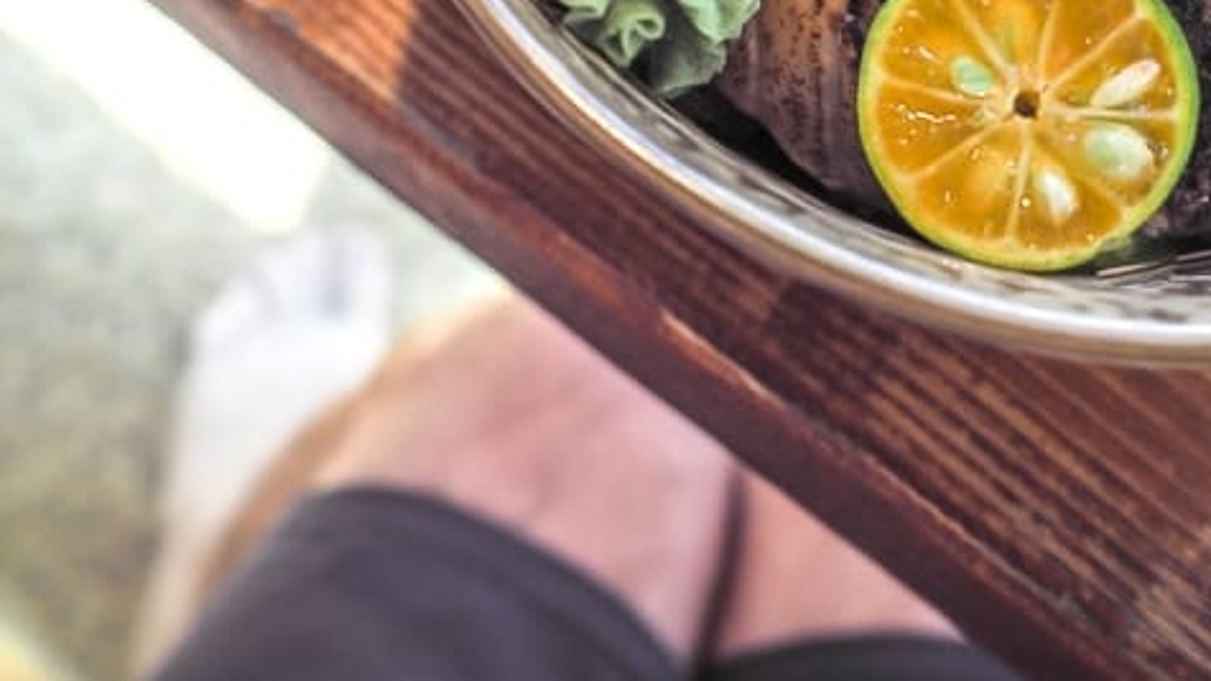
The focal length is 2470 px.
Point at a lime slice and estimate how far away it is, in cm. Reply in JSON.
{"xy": [1026, 100], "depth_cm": 23.3}
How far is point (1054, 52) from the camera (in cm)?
23.5
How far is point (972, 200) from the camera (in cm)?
23.1
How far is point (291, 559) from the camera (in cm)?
38.8
